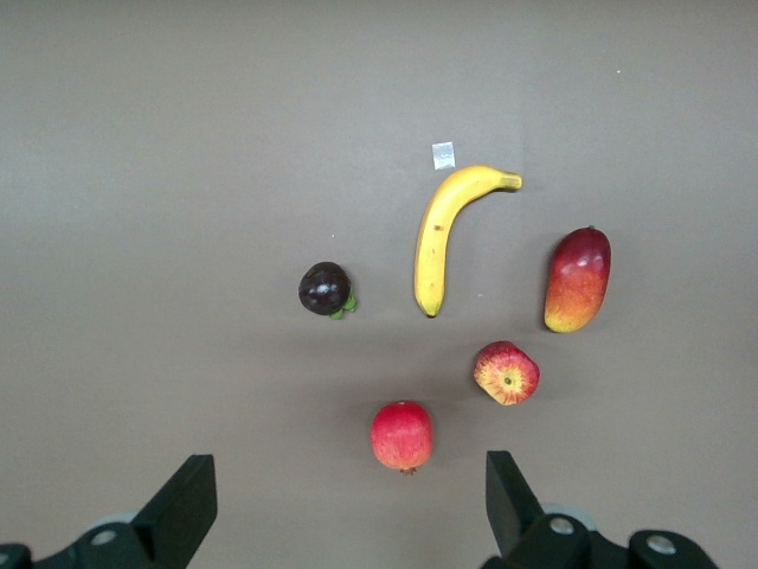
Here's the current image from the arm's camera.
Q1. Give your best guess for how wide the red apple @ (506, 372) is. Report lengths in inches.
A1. roughly 2.9 inches

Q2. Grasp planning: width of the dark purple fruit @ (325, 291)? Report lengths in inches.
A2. roughly 2.3 inches

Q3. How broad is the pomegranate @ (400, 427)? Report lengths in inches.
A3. roughly 2.8 inches

